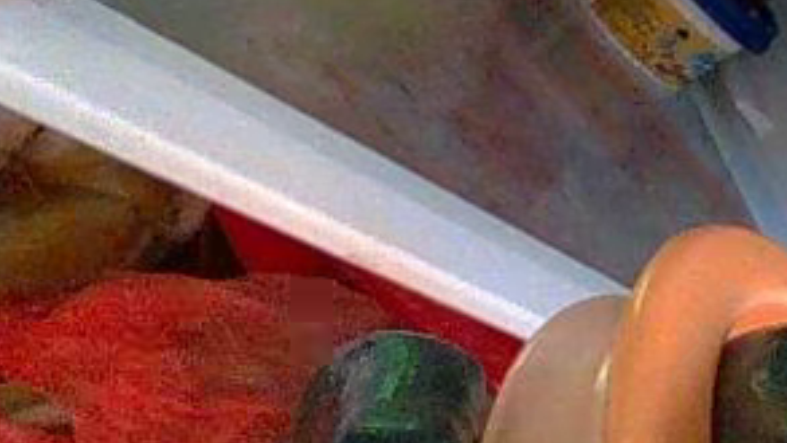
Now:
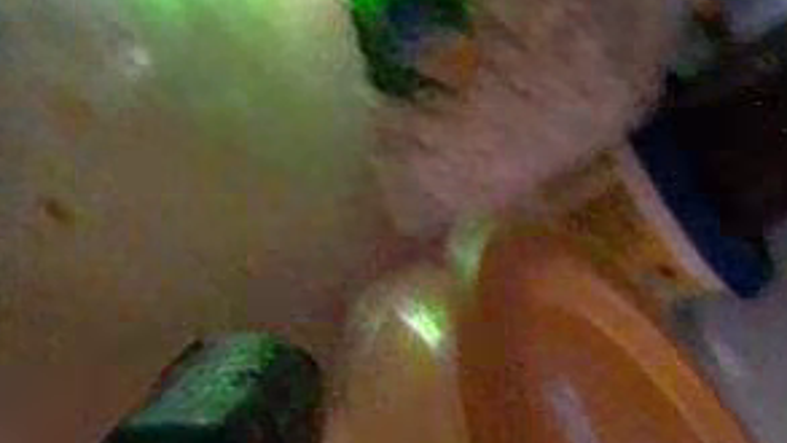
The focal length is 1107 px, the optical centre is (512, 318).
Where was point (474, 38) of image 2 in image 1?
out of view
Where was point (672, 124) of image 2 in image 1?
out of view
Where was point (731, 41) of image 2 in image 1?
out of view
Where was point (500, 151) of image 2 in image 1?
out of view
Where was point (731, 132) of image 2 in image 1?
out of view
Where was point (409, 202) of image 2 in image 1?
out of view
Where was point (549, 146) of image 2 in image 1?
out of view
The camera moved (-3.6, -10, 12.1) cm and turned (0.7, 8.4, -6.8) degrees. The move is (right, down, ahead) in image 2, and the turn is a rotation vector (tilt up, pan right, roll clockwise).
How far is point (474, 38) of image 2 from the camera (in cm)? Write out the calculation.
In image 1: out of view, so can't triangulate
Depth ≈ 26.7 cm
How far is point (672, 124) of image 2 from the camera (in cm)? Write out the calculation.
In image 1: out of view, so can't triangulate
Depth ≈ 38.1 cm
